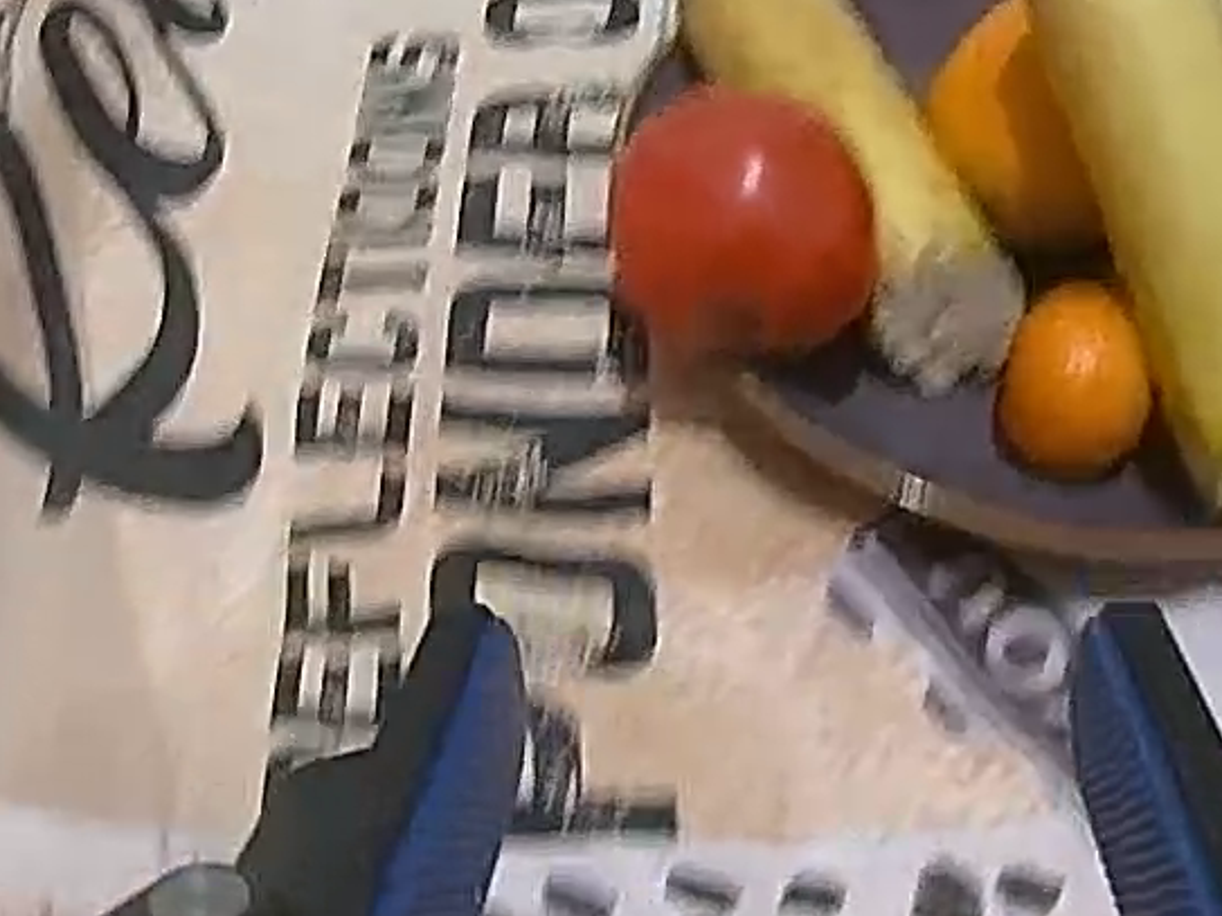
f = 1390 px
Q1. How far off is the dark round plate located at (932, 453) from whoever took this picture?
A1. 25.9 centimetres

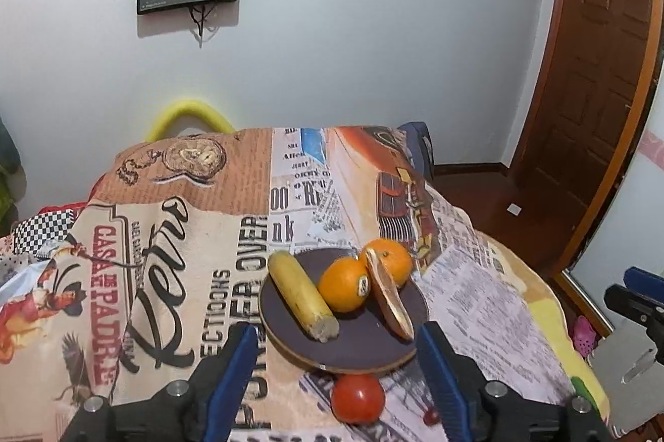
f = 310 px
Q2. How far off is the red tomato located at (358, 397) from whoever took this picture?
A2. 24.0 centimetres

